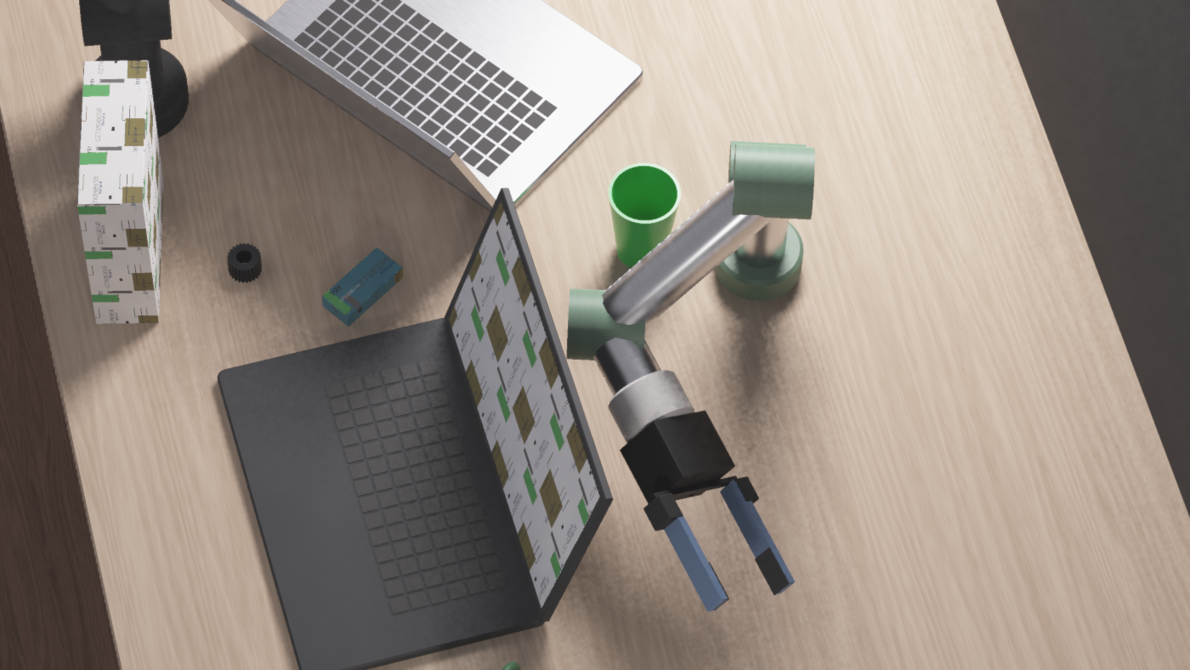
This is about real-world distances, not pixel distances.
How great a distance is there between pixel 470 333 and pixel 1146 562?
2.265ft

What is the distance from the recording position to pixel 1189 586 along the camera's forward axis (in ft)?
12.880

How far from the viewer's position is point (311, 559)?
3.908 metres

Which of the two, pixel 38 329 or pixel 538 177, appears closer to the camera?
pixel 538 177

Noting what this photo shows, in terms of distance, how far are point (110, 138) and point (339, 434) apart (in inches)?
14.28

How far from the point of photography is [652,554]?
393.2 cm

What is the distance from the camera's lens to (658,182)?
405.9 cm

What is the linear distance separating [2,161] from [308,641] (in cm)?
138.1

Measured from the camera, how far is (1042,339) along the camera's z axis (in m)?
4.068

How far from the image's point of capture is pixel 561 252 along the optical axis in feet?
13.484

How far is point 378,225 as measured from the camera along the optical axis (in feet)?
13.525

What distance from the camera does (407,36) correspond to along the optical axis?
166.52 inches

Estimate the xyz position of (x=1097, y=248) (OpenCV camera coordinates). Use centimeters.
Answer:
(50.3, -8.6, 409.3)

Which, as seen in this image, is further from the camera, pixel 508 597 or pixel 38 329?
pixel 38 329

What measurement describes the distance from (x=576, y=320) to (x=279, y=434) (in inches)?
13.26

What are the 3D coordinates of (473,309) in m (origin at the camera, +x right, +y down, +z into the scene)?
(-0.118, -0.025, 3.977)

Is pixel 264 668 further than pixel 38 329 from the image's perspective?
No
